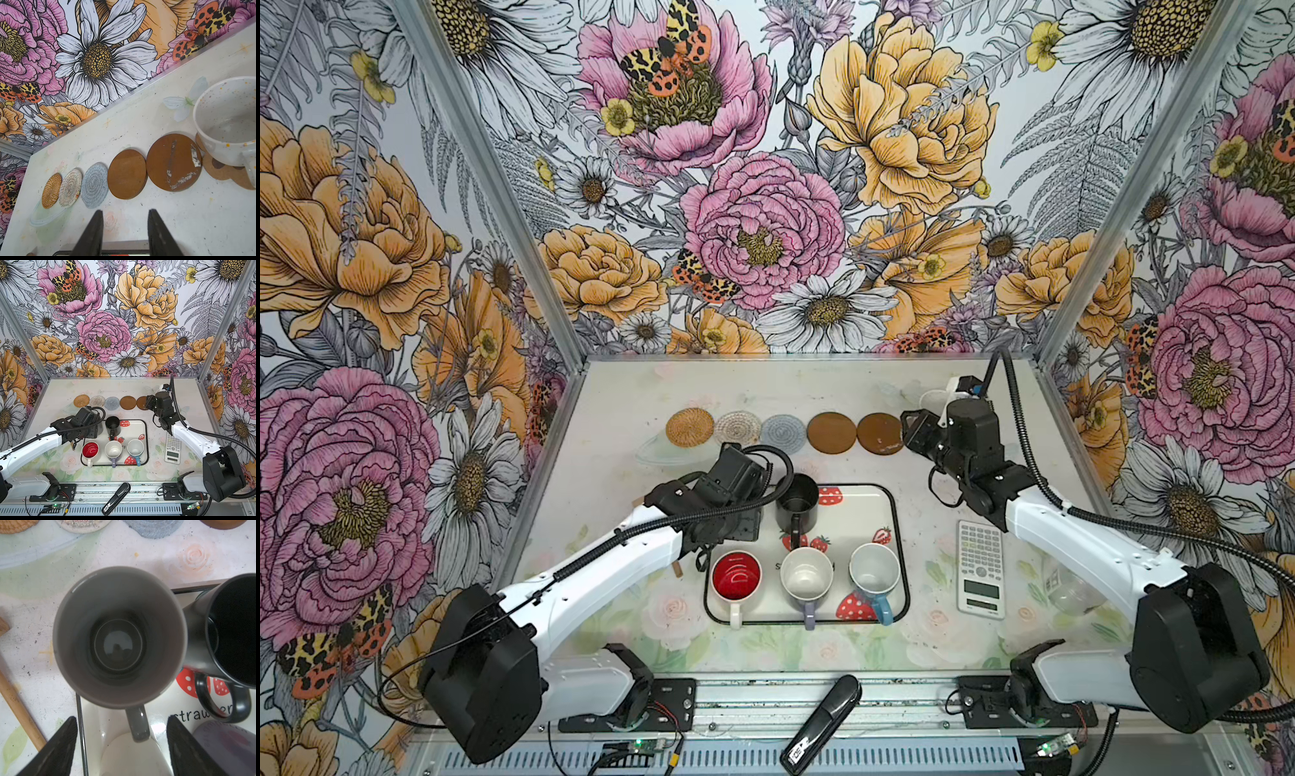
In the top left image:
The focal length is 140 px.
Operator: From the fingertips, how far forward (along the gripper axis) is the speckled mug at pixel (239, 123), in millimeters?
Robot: 156 millimeters.
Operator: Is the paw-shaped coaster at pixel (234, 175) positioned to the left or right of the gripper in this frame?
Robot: Right.
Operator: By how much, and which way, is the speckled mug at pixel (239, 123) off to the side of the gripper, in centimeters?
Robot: 19.2 centimeters right.
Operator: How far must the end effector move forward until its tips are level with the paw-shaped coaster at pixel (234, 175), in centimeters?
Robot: 10.8 centimeters.
